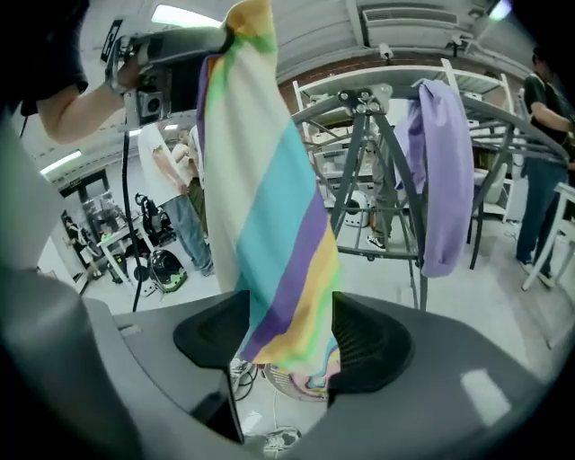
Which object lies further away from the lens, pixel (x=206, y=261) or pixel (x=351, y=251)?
pixel (x=206, y=261)
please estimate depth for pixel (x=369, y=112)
around 17.6 centimetres
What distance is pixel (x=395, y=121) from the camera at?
around 105.2 centimetres
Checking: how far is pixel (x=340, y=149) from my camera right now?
around 138.9 centimetres
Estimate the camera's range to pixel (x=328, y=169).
around 160.5 centimetres
